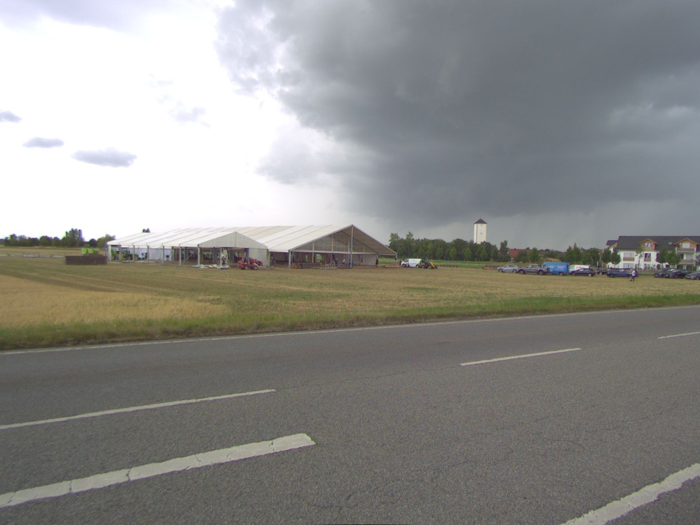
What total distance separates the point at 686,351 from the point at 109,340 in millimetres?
10353

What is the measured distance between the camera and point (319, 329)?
968cm

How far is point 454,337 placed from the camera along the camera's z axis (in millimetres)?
8711

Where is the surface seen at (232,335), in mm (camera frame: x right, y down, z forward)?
(-2317, 1390, 8651)

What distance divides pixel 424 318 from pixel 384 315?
106 centimetres

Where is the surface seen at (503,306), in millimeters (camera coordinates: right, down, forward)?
(4935, 1377, 13663)

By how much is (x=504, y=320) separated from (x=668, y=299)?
12.8m

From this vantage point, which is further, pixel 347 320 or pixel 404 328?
pixel 347 320

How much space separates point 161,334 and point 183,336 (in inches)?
17.5

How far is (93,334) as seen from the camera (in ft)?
26.5

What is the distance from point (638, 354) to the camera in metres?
7.20

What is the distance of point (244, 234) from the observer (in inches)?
2660

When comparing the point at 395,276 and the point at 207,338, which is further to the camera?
the point at 395,276

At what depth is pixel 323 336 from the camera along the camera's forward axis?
880 cm

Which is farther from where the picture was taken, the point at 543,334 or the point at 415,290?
the point at 415,290

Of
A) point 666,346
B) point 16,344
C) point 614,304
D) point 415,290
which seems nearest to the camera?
point 16,344

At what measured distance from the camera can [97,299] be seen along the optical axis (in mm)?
14353

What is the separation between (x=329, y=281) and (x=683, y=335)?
3053cm

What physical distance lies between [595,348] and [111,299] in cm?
1442

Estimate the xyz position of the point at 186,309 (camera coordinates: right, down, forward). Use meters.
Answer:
(-4.91, 1.37, 13.17)

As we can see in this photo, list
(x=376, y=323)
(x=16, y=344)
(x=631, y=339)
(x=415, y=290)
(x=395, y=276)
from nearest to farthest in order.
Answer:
(x=16, y=344) < (x=631, y=339) < (x=376, y=323) < (x=415, y=290) < (x=395, y=276)

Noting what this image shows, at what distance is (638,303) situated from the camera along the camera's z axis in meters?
17.5

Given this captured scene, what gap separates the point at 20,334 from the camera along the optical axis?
7750mm
